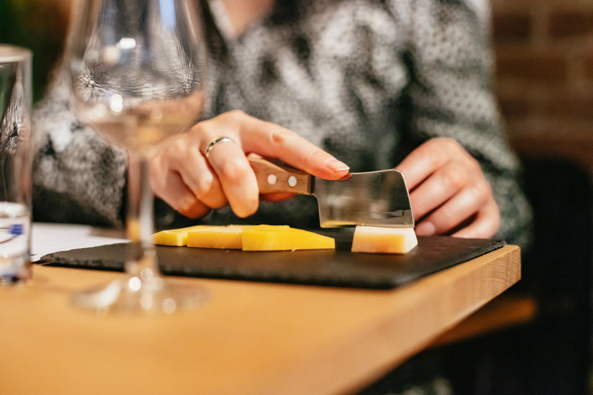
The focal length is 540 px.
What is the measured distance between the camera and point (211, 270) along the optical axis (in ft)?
1.62

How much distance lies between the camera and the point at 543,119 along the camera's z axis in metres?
1.75

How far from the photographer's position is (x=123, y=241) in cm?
74

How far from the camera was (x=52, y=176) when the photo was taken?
1.15m

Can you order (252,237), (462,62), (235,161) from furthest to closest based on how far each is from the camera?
(462,62), (235,161), (252,237)

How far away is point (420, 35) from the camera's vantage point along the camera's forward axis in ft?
4.31

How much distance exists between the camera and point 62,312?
0.37 metres

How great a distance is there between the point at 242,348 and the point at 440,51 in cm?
114

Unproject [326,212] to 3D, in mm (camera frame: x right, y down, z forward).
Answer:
(39, 19, 691)

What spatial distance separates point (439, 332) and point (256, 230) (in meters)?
0.27

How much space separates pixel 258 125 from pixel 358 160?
0.54 m

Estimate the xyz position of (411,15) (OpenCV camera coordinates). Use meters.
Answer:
(0.28, -0.45, 1.34)

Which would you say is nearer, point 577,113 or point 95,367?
point 95,367

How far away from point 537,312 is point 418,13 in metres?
0.78

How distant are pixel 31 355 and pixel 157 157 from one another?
642 mm

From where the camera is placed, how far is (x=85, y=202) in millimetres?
1106

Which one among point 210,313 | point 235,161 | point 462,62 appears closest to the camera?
point 210,313

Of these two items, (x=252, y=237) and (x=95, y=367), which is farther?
(x=252, y=237)

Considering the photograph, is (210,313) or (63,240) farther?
(63,240)

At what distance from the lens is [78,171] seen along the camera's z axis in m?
1.12

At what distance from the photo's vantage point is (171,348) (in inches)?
11.4

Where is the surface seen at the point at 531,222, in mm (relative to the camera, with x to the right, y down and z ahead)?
(477, 51, 1102)

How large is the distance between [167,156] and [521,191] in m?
0.72
